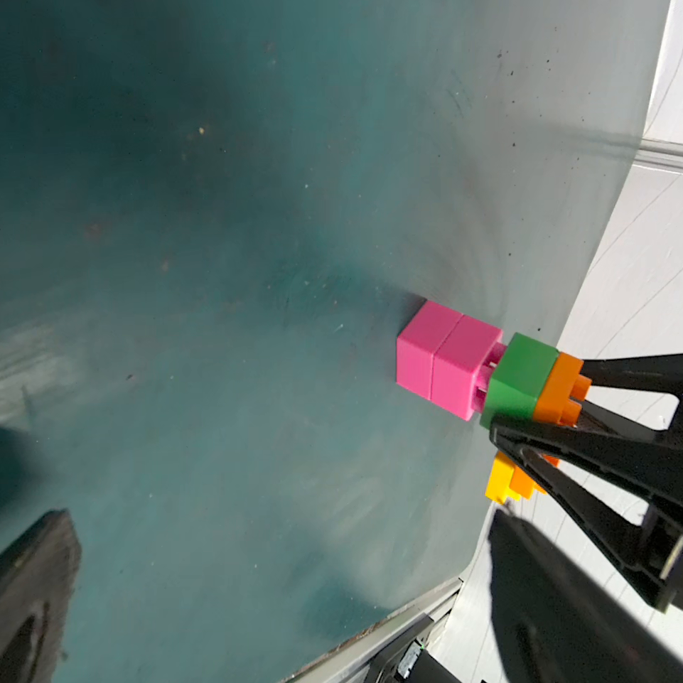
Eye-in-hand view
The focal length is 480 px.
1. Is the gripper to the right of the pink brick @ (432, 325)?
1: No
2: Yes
1
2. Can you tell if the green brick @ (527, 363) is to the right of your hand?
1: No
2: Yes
2
